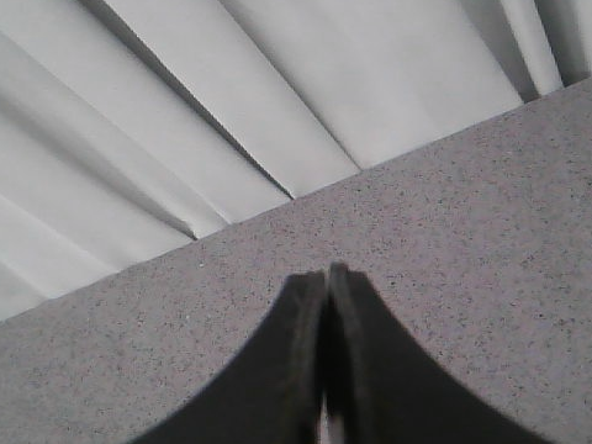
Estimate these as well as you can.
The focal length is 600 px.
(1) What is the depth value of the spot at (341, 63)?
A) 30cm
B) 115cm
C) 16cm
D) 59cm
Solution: D
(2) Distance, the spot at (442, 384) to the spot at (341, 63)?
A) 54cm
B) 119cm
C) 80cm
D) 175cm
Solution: A
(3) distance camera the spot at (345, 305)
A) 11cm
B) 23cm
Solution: A
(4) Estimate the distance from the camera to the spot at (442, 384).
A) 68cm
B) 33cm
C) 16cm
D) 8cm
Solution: D
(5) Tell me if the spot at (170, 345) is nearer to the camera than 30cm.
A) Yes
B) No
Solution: B
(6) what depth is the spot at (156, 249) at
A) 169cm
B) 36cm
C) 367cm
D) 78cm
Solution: D
